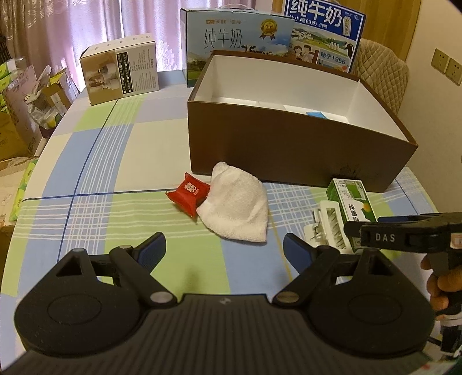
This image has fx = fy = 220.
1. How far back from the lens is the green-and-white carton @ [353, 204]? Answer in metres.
Approx. 0.254 metres.
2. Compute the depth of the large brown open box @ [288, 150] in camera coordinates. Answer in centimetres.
Approx. 26.2 centimetres.
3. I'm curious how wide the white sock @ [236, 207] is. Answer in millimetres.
Approx. 76 millimetres.
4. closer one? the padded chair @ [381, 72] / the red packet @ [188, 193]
The red packet.
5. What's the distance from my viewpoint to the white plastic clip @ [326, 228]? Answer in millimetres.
Approx. 233 millimetres.
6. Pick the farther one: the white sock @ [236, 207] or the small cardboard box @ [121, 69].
The small cardboard box.
